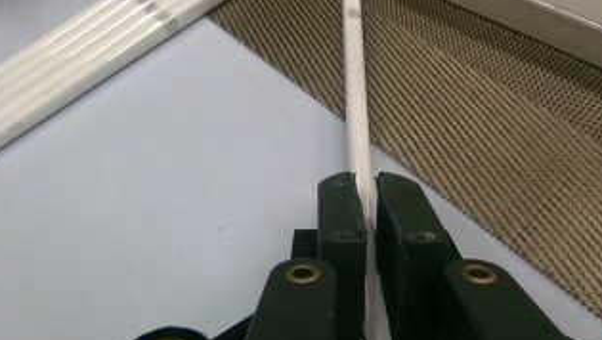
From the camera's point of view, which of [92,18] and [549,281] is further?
[92,18]

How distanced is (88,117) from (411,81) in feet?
0.373

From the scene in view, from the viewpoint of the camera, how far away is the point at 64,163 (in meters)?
0.141

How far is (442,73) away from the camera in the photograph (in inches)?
5.73

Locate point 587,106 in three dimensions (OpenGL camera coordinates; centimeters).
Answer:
(9.5, 2.1, -13.1)

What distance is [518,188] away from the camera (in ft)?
0.387

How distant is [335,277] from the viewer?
6.7 centimetres

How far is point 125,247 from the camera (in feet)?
0.399

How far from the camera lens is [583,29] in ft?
0.423

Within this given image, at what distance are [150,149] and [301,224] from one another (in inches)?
2.27

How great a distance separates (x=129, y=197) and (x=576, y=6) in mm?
176

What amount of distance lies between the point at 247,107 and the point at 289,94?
0.015m

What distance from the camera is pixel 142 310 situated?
11.1 centimetres

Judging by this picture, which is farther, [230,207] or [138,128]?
[138,128]

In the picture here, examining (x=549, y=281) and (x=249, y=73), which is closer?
(x=549, y=281)

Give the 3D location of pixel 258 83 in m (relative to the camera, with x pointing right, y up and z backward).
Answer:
(-0.015, 0.031, -0.152)

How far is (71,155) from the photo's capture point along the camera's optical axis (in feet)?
0.466
